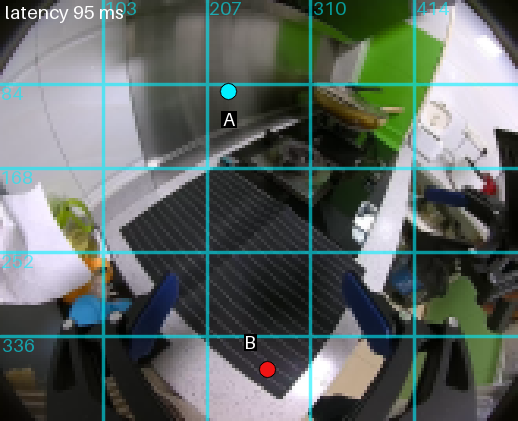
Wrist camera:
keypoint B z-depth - 241mm.
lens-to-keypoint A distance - 413mm.
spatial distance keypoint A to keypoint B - 577mm.
